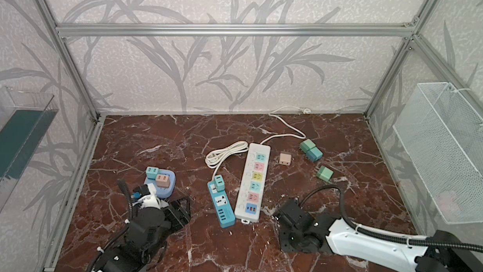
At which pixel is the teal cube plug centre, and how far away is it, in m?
(152, 172), 0.972 m
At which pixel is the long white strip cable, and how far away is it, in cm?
(270, 115), 123.1 cm
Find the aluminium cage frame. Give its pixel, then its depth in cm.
(60, 31), 96.4 cm
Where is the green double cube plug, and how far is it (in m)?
(311, 151), 1.090 m
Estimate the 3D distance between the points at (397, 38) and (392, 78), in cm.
15.3
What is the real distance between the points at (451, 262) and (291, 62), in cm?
80.4
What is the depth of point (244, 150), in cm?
110.6
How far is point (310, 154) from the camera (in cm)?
108.7
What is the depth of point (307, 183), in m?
1.036
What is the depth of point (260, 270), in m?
0.841
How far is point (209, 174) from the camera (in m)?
1.046
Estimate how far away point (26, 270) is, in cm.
85.3
